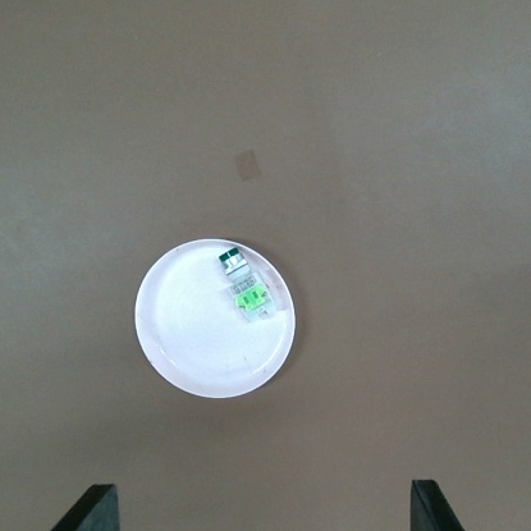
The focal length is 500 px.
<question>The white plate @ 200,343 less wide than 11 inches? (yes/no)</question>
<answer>Yes</answer>
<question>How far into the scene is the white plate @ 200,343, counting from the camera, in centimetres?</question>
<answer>58.4 centimetres from the camera.</answer>
